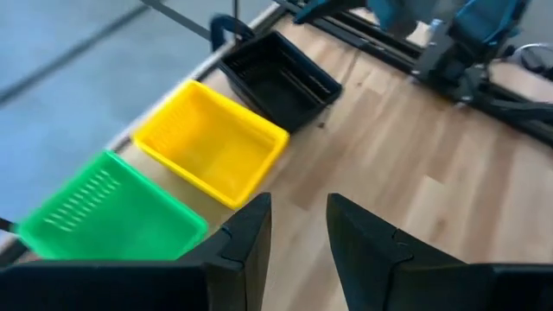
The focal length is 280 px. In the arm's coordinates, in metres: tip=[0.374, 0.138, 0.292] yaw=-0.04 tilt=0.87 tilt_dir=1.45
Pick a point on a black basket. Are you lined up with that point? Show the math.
Black basket: pixel (282, 85)
Going straight down, the gripper lands at: (266, 284)
Gap right in the image ≈ 0.018 m
Gap up in the image ≈ 0.298 m
Image right, in the arm's axes = (cos(yaw), sin(yaw)) = (cos(-0.04), sin(-0.04)) = (0.999, -0.040)
Image up, in the arm's axes = (-sin(yaw), cos(yaw)) = (0.040, 0.999)
Move = gap right × image right + gap up × image up = 0.018 × (0.999, -0.040) + 0.298 × (0.040, 0.999) = (0.030, 0.297) m
Goal = tip + move = (0.374, 0.138) + (0.030, 0.297) = (0.404, 0.435) m
Distance to move = √(0.030² + 0.297²) = 0.299 m
Lined up (within 0.02 m)? 0.299 ≥ 0.02, so no
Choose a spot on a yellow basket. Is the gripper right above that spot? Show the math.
Yellow basket: pixel (208, 138)
Going straight down, the gripper lands at: (266, 284)
Gap right in the image ≈ -0.091 m
Gap up in the image ≈ 0.189 m
Image right, in the arm's axes = (cos(yaw), sin(yaw)) = (cos(-0.04), sin(-0.04)) = (0.999, -0.040)
Image up, in the arm's axes = (-sin(yaw), cos(yaw)) = (0.040, 0.999)
Move = gap right × image right + gap up × image up = -0.091 × (0.999, -0.040) + 0.189 × (0.040, 0.999) = (-0.083, 0.192) m
Goal = tip + move = (0.374, 0.138) + (-0.083, 0.192) = (0.291, 0.330) m
Distance to move = √((-0.083)² + 0.192²) = 0.209 m
Lined up (within 0.02 m)? 0.209 ≥ 0.02, so no
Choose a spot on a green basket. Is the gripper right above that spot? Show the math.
Green basket: pixel (112, 218)
Going straight down, the gripper lands at: (266, 284)
Gap right in the image ≈ -0.194 m
Gap up in the image ≈ 0.066 m
Image right, in the arm's axes = (cos(yaw), sin(yaw)) = (cos(-0.04), sin(-0.04)) = (0.999, -0.040)
Image up, in the arm's axes = (-sin(yaw), cos(yaw)) = (0.040, 0.999)
Move = gap right × image right + gap up × image up = -0.194 × (0.999, -0.040) + 0.066 × (0.040, 0.999) = (-0.191, 0.074) m
Goal = tip + move = (0.374, 0.138) + (-0.191, 0.074) = (0.183, 0.212) m
Distance to move = √((-0.191)² + 0.074²) = 0.205 m
Lined up (within 0.02 m)? 0.205 ≥ 0.02, so no
